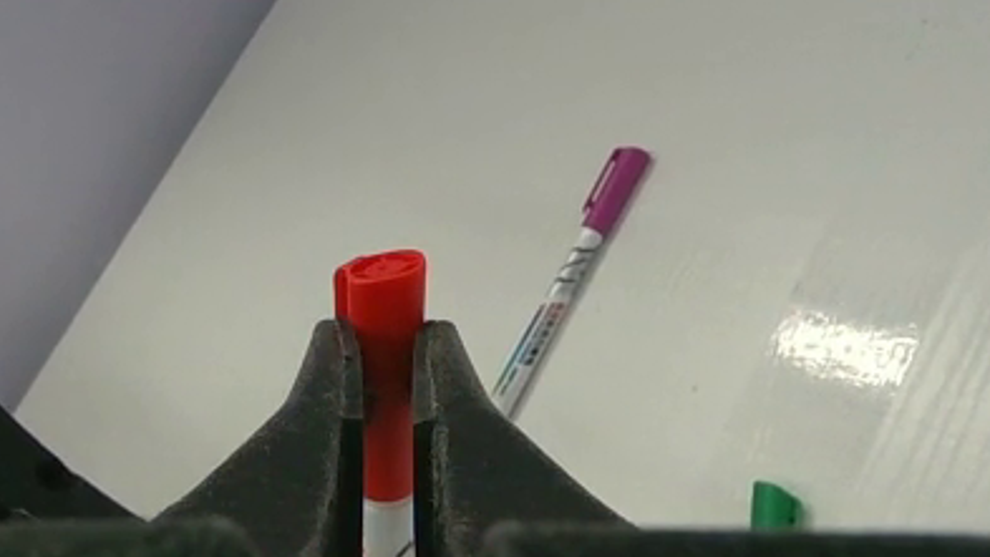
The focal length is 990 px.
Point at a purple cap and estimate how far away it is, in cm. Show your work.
Location: (625, 167)
Opposite edges: (593, 228), (636, 150)
Size in pixels = sqrt((636 - 593)^2 + (228 - 150)^2) = 89 px
Physical size: about 3.8 cm
Distance = focal length * physical size / size in pixels = 990 * 3.8 / 89 = 42.3 cm
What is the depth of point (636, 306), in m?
0.387
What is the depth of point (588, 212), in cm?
41.9
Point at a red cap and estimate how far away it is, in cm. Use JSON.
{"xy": [379, 293], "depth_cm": 13.8}
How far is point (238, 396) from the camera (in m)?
0.544
